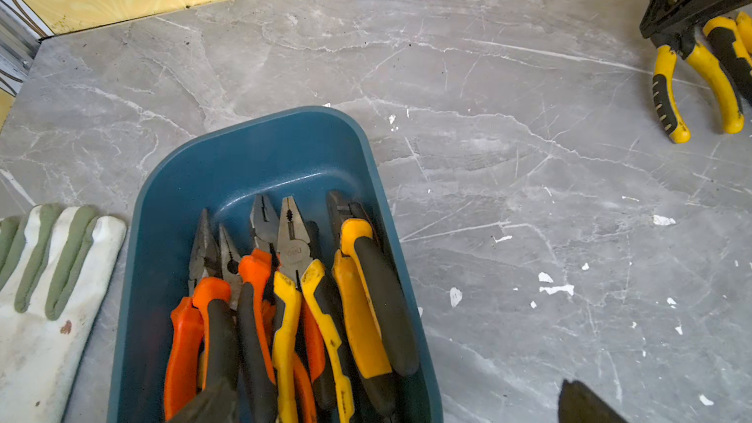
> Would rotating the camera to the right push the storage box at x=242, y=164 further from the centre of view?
yes
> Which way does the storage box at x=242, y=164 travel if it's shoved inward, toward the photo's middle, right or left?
right
